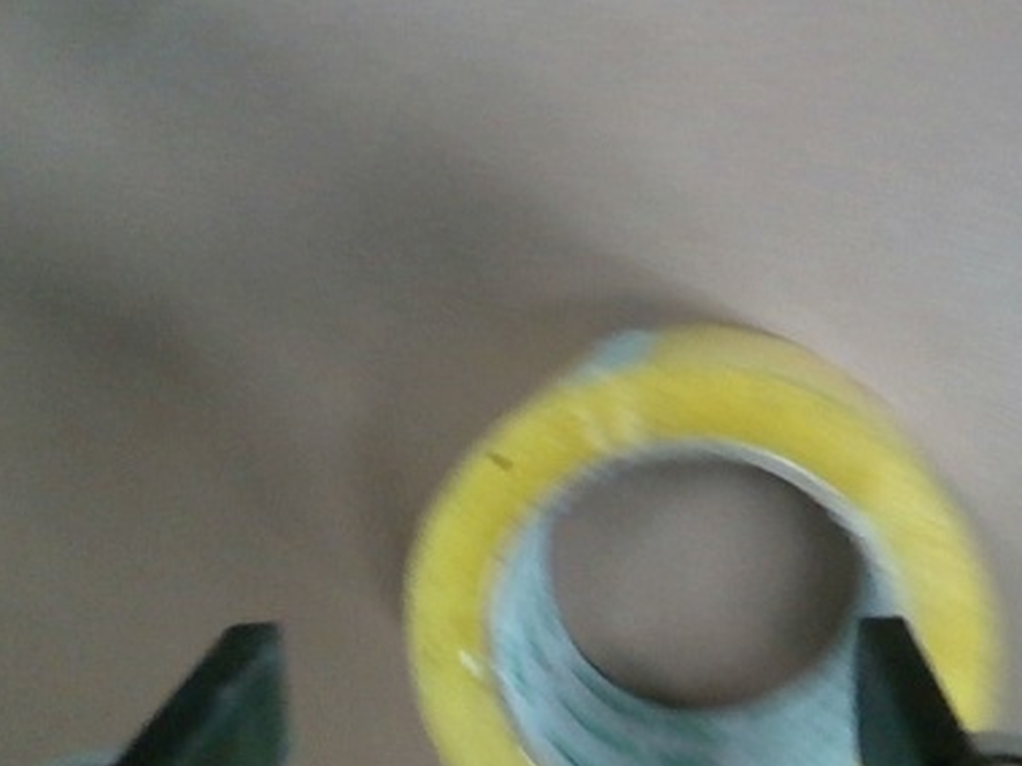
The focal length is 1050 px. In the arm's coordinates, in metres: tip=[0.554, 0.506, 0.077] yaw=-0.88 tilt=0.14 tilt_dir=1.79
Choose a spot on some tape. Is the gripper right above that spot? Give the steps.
Tape: at (475, 613)
Spot straight below the gripper: (632, 500)
Error right in the picture ≈ -0.025 m
Error up in the picture ≈ -0.009 m
Picture right, in the arm's axes = (cos(yaw), sin(yaw)) = (cos(-0.88), sin(-0.88)) = (0.637, -0.771)
Picture up, in the arm's axes = (-sin(yaw), cos(yaw)) = (0.771, 0.637)
Move = error right × picture right + error up × picture up = -0.025 × (0.637, -0.771) + (-0.009) × (0.771, 0.637) = (-0.023, 0.014) m
Goal = tip + move = (0.554, 0.506) + (-0.023, 0.014) = (0.531, 0.520) m
Distance to move = √((-0.023)² + 0.014²) = 0.027 m
Lined up (within 0.02 m)? 0.027 ≥ 0.02, so no
